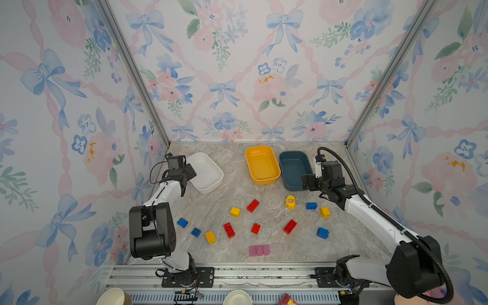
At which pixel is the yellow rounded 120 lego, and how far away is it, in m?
(290, 199), 0.946 m
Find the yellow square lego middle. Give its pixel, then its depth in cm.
(234, 212), 90.9 cm
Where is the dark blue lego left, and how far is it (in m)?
(196, 232), 0.858 m
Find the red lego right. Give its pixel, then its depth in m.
(291, 223), 0.880 m
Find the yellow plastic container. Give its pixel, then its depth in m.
(262, 165), 1.164 m
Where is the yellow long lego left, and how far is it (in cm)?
(210, 234), 84.8 cm
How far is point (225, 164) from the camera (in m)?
1.129
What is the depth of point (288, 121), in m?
1.151
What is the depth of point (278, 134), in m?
1.223
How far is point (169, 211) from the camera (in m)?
0.501
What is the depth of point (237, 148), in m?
1.206
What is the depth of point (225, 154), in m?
1.173
